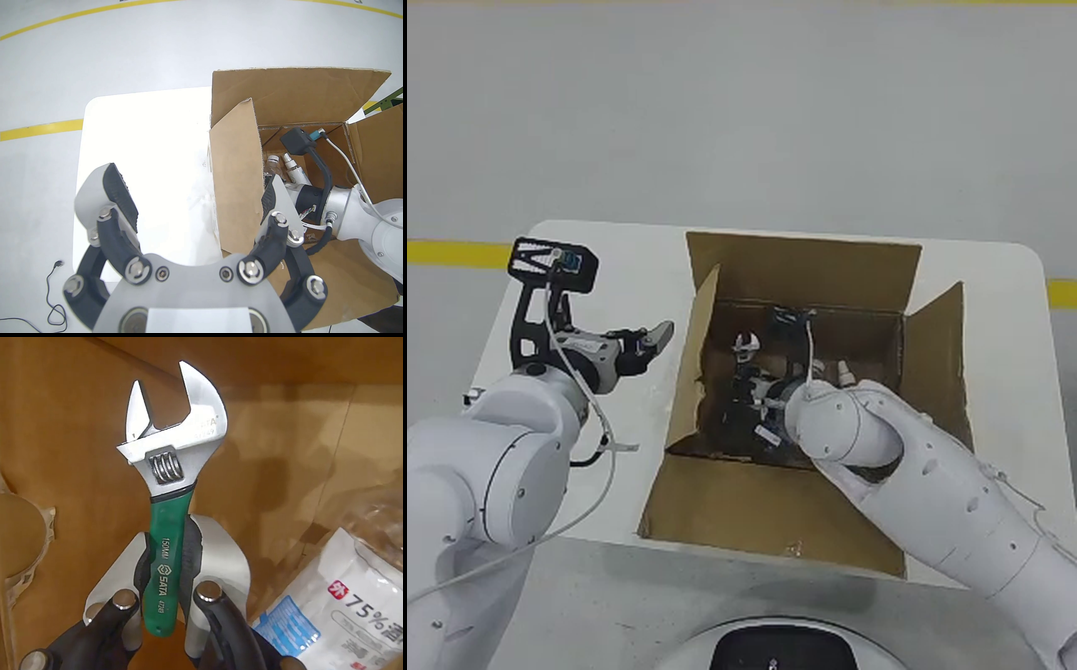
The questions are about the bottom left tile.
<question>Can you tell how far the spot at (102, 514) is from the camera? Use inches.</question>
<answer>6.6</answer>
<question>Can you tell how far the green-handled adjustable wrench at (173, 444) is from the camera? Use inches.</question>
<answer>4.2</answer>
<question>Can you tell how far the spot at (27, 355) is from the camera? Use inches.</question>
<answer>4.4</answer>
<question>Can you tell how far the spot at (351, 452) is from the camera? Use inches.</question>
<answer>6.3</answer>
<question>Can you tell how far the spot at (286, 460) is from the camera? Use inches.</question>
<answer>7.1</answer>
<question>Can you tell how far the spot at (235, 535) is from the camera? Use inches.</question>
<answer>8.0</answer>
